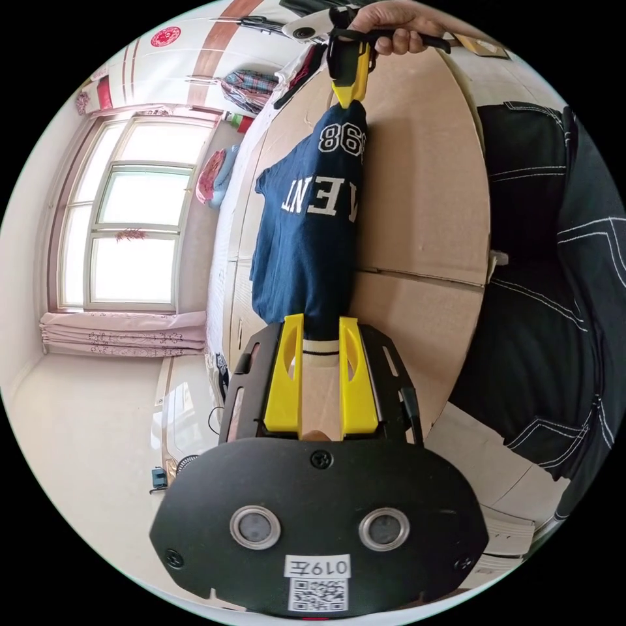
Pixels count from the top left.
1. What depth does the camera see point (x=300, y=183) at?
7.6 in.
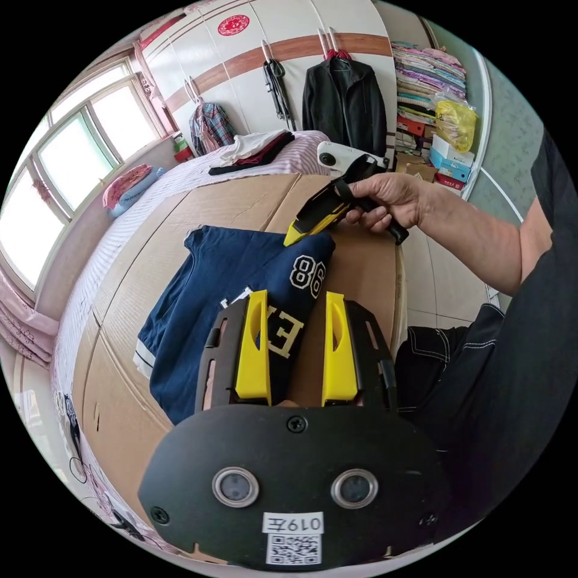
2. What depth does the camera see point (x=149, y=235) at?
19.9 in.
